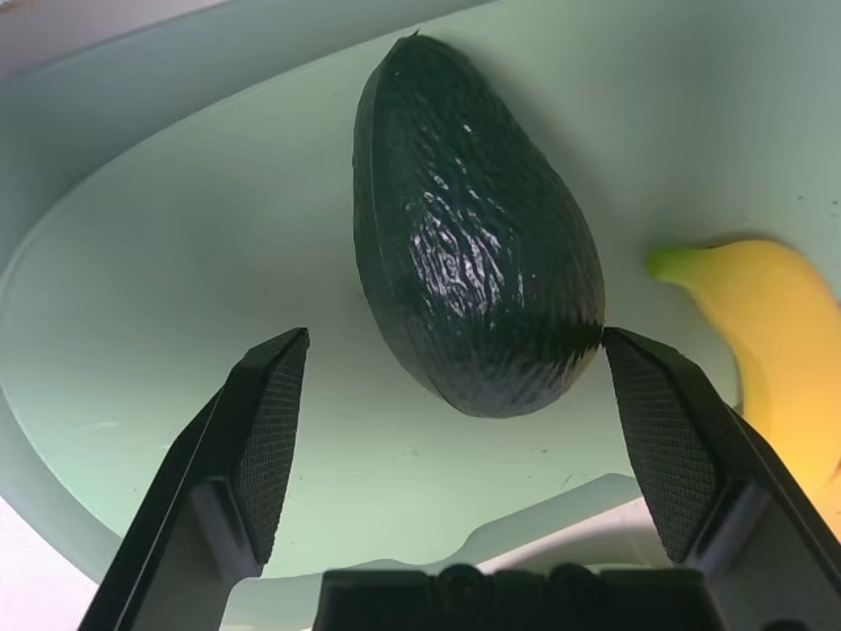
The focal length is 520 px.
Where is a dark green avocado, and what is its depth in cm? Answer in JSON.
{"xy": [473, 237], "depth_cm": 10.7}
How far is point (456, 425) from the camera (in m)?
0.182
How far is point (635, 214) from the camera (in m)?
0.163
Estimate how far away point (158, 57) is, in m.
0.125
